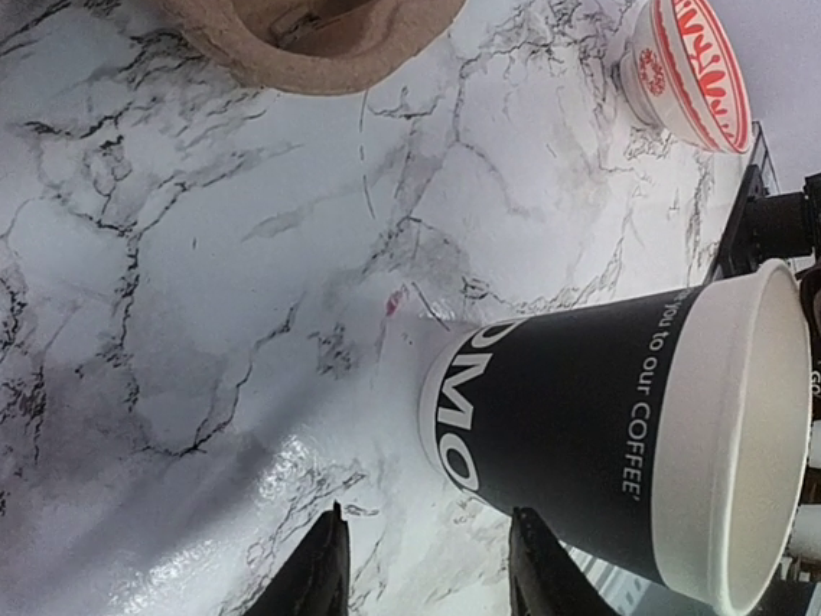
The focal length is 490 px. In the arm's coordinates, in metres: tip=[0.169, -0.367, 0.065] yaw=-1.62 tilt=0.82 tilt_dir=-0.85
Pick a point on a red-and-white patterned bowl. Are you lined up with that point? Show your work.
Red-and-white patterned bowl: pixel (683, 82)
Spot straight below the gripper: (315, 471)
Offset right in the image ≈ 0.171 m
Offset up in the image ≈ 0.166 m
Image right, in the arm's axes = (cos(yaw), sin(yaw)) = (cos(-1.62), sin(-1.62)) = (-0.049, -0.999)
Image up, in the arm's axes = (-sin(yaw), cos(yaw)) = (0.999, -0.049)
Move = offset right * image right + offset up * image up = 0.171 * (-0.049, -0.999) + 0.166 * (0.999, -0.049) = (0.157, -0.179) m
Target = tip + move = (0.169, -0.367) + (0.157, -0.179) = (0.326, -0.546) m
Distance to move = sqrt(0.157^2 + (-0.179)^2) = 0.238 m
Lined up (within 0.02 m)? 0.238 >= 0.02, so no
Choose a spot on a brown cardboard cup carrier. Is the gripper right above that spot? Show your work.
Brown cardboard cup carrier: pixel (310, 9)
Spot straight below the gripper: (315, 471)
Offset right in the image ≈ -0.007 m
Offset up in the image ≈ 0.151 m
Image right, in the arm's axes = (cos(yaw), sin(yaw)) = (cos(-1.62), sin(-1.62)) = (-0.049, -0.999)
Image up, in the arm's axes = (-sin(yaw), cos(yaw)) = (0.999, -0.049)
Move = offset right * image right + offset up * image up = -0.007 * (-0.049, -0.999) + 0.151 * (0.999, -0.049) = (0.151, 0.000) m
Target = tip + move = (0.169, -0.367) + (0.151, 0.000) = (0.320, -0.367) m
Distance to move = sqrt(0.151^2 + 0.000^2) = 0.151 m
Lined up (within 0.02 m)? 0.151 >= 0.02, so no
